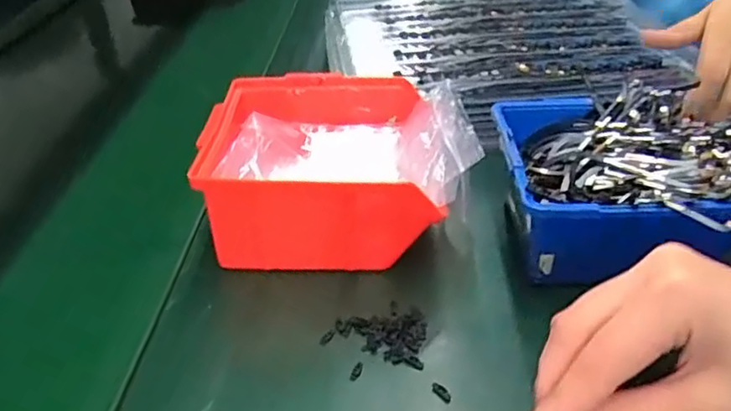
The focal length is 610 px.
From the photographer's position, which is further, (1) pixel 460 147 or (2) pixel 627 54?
(2) pixel 627 54

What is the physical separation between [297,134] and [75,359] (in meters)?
0.663

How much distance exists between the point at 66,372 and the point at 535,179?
0.781 meters

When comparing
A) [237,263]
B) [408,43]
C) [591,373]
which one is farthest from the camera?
[408,43]

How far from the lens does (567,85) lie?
426mm

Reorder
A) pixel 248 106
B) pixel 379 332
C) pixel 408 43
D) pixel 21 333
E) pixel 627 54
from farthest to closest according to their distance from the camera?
pixel 21 333 → pixel 408 43 → pixel 627 54 → pixel 248 106 → pixel 379 332

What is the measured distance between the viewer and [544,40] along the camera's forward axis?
485 millimetres

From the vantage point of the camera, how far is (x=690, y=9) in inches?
25.70

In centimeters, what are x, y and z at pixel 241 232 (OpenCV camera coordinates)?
(-6.7, 1.5, 32.8)

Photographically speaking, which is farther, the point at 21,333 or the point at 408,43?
the point at 21,333

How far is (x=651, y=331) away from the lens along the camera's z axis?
0.219 m

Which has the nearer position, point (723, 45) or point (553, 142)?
point (553, 142)

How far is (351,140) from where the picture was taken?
1.305 ft

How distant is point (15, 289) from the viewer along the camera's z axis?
873 mm

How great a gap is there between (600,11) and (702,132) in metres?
0.225

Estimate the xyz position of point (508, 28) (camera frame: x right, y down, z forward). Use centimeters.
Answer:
(12.0, -14.9, 51.0)

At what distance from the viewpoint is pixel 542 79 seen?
0.433 metres

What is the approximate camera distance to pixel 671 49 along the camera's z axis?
442 millimetres

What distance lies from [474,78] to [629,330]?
0.256 m

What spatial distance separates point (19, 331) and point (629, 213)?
2.828ft

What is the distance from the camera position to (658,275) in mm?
227

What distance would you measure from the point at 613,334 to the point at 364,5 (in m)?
0.433

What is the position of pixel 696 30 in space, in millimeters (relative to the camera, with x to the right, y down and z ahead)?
(234, -124, 429)
